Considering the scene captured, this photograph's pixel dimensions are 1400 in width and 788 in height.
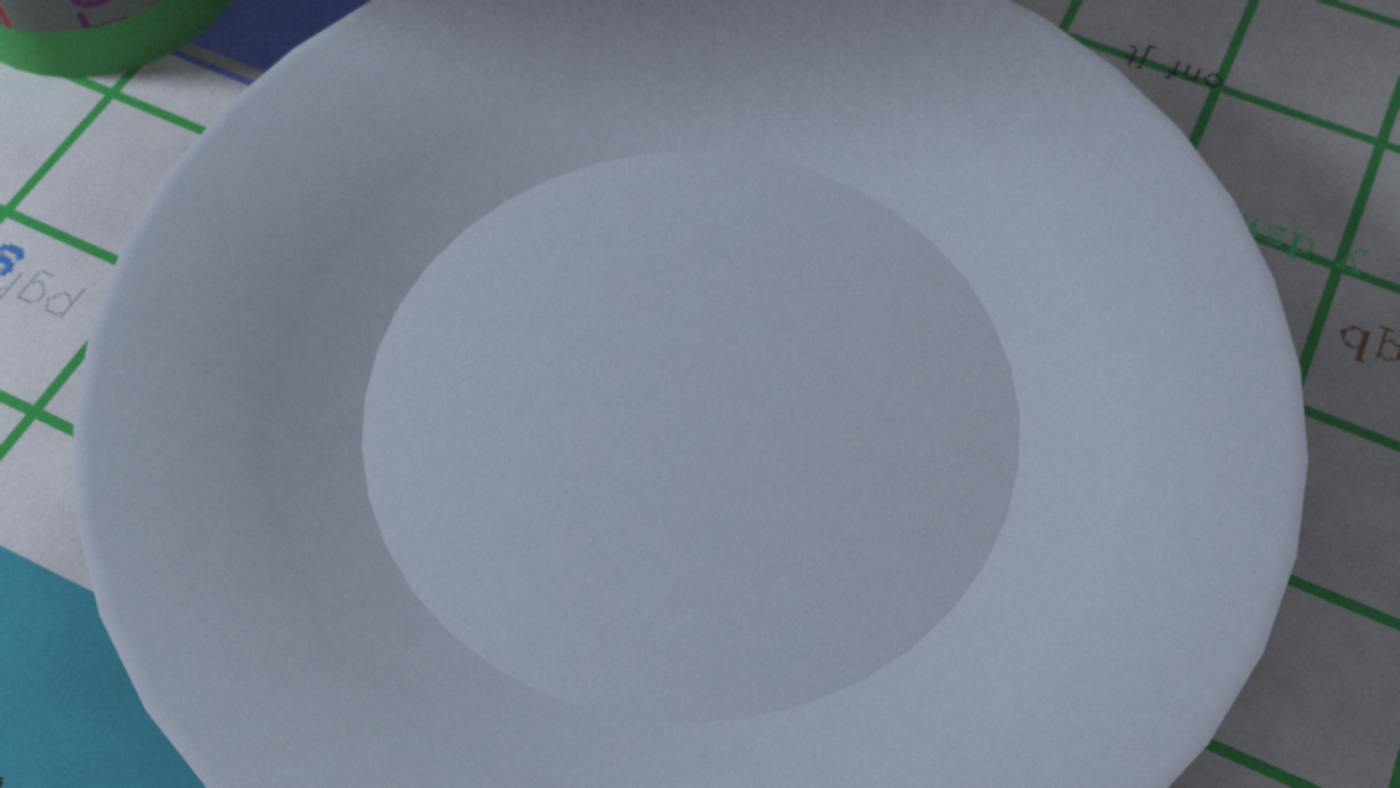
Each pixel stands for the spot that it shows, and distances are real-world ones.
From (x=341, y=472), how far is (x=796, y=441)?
8.9 cm

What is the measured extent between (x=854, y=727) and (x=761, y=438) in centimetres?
6.2

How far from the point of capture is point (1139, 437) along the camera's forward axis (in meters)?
0.30

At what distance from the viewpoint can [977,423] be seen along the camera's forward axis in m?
0.31

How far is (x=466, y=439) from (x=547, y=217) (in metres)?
0.06

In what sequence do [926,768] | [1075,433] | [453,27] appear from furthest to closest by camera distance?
[453,27] > [1075,433] > [926,768]

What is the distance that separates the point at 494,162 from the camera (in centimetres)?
34.0

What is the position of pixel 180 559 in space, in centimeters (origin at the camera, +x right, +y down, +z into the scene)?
(-9.2, 2.9, 27.9)

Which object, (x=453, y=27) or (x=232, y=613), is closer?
(x=232, y=613)

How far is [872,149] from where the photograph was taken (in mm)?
341

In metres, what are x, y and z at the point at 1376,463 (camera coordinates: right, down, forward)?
(0.134, 0.014, 0.310)

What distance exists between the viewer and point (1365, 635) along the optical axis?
0.955 ft

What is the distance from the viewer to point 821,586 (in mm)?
292

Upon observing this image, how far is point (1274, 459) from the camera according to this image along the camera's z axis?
0.28 metres

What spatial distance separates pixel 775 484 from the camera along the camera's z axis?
30.3 cm

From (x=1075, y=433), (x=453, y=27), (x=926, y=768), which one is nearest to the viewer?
(x=926, y=768)

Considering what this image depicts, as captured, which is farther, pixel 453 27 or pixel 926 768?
pixel 453 27

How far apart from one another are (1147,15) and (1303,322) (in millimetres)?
89

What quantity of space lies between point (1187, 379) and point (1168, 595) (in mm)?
46

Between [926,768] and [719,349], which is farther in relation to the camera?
[719,349]

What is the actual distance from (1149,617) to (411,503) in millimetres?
138

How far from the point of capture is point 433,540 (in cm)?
29.7

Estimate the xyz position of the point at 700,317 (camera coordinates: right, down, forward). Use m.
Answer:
(0.000, -0.016, 0.323)
